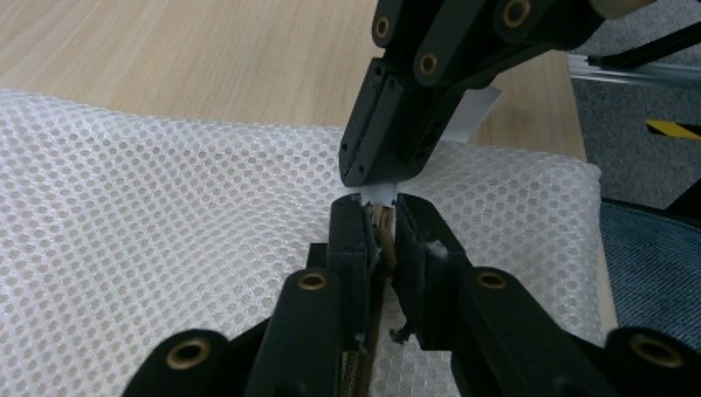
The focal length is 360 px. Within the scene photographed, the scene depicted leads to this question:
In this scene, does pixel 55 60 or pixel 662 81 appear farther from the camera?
pixel 662 81

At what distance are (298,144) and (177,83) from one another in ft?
0.217

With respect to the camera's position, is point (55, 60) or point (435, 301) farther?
point (55, 60)

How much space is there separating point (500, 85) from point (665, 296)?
0.114 metres

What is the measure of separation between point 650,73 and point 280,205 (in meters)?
1.283

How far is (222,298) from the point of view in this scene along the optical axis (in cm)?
10.5

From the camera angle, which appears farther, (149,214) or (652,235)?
(652,235)

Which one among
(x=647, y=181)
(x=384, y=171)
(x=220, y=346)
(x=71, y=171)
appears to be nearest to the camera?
(x=220, y=346)

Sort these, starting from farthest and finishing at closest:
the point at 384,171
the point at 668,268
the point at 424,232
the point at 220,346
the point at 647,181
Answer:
1. the point at 647,181
2. the point at 668,268
3. the point at 384,171
4. the point at 424,232
5. the point at 220,346

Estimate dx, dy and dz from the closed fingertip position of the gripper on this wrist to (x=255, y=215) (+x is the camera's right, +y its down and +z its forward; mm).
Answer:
(-41, -1, 5)

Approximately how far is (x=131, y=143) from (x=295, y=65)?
0.073 metres

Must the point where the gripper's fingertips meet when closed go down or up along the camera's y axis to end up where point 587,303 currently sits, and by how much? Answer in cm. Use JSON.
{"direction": "down", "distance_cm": 2.2}

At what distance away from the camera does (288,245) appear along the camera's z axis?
0.112 m

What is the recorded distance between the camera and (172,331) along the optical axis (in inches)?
3.97

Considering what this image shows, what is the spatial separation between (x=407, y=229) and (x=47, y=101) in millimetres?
146

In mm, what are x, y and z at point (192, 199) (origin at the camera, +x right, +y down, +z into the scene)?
(-53, 1, 121)

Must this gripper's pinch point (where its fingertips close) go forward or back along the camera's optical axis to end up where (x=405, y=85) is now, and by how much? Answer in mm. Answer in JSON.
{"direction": "back", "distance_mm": 22}

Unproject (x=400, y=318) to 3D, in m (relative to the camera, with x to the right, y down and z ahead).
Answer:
(0.013, 0.030, 0.088)

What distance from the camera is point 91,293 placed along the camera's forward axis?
0.348ft

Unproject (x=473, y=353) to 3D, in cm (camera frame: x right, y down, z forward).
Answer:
(2.2, 2.7, 6.1)

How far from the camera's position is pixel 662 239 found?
171 millimetres

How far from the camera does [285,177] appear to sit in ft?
0.408

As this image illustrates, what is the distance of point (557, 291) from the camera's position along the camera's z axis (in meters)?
0.099

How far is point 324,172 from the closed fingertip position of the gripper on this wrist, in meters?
0.027

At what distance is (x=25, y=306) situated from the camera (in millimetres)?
104

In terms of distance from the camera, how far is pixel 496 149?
119mm

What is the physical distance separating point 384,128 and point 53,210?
0.112 metres
